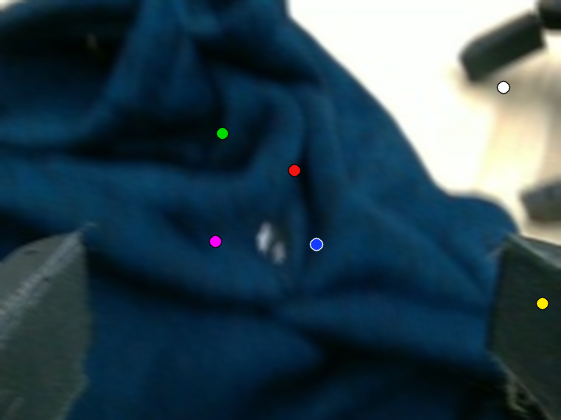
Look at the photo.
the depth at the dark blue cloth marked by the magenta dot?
15.9 cm

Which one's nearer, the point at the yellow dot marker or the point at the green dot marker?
The point at the yellow dot marker

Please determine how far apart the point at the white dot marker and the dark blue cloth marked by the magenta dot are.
22.9 cm

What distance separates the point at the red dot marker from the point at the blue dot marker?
2.4 cm

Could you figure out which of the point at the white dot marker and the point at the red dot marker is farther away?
The point at the white dot marker

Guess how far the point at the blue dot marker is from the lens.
15.8 cm

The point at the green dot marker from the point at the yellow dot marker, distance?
12.2 cm

